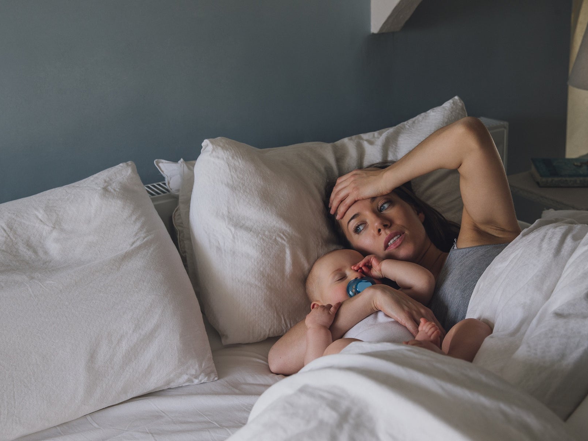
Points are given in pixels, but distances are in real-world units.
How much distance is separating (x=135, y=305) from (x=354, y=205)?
571 millimetres

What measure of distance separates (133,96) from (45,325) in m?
0.72

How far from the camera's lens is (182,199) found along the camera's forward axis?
4.61 feet

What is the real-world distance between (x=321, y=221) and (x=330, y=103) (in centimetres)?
59

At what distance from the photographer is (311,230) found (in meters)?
1.35

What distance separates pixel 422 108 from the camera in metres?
2.03

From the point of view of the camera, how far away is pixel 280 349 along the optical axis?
3.86 feet

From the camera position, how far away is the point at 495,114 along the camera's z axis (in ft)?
7.35

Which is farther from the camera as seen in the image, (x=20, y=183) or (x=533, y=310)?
(x=20, y=183)

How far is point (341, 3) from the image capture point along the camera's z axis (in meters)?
1.75

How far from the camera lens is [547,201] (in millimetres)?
1894

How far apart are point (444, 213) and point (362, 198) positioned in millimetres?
328

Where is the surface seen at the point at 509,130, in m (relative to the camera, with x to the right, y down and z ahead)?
(0.90, -0.38, 2.31)

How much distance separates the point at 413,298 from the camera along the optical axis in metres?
1.24

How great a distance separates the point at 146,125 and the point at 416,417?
1.18 meters

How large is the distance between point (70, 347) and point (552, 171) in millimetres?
1702

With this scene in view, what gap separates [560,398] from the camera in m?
0.77

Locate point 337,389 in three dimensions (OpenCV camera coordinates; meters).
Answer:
(0.05, 0.20, 0.65)

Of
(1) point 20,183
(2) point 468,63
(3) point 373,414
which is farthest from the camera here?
(2) point 468,63

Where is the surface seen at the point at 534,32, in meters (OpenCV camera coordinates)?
(0.97, -0.76, 2.24)

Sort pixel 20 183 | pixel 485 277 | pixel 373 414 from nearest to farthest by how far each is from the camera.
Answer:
1. pixel 373 414
2. pixel 485 277
3. pixel 20 183

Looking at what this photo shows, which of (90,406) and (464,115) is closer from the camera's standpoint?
(90,406)

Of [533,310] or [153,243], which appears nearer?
[533,310]
